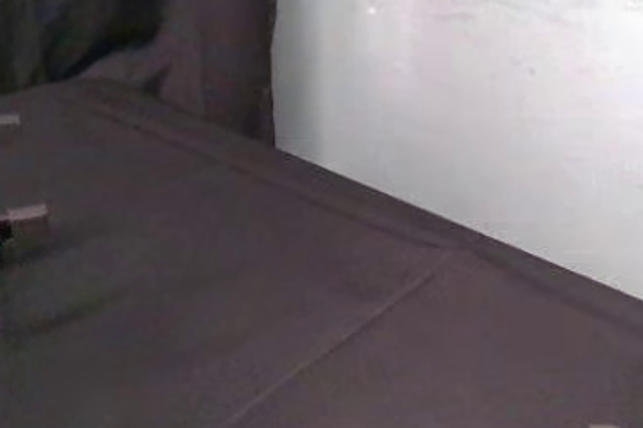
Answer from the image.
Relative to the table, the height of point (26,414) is 0.0 cm.
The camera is 28.9 cm above the table.
